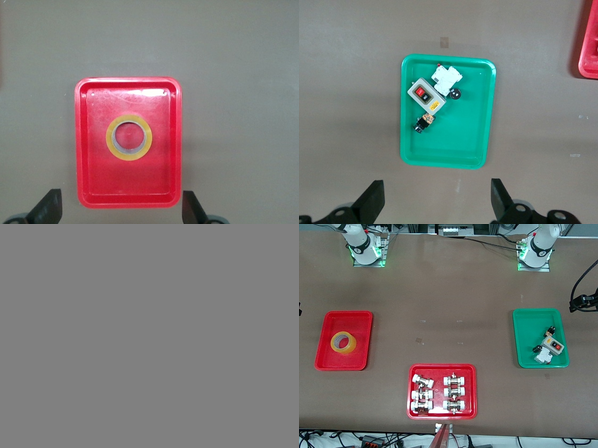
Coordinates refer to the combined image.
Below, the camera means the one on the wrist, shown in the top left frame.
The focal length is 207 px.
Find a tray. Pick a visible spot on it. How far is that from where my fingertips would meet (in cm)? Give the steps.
Where the fingertips would meet: at (123, 195), depth ≈ 16.4 cm
Tray: at (94, 177), depth ≈ 55.0 cm
Forward = object depth - fingertip depth = 55.0 - 16.4 = 38.6 cm
Right of the fingertips ≈ -10.5 cm
Down from the fingertips ≈ 9.4 cm
Distance = sqrt(forward^2 + right^2 + down^2) = sqrt(38.6^2 + (-10.5)^2 + 9.4^2) = 41.1 cm
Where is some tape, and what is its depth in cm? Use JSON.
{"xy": [128, 137], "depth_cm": 54.5}
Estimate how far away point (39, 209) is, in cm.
12.1
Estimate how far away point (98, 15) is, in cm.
52.5
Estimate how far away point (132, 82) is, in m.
0.512
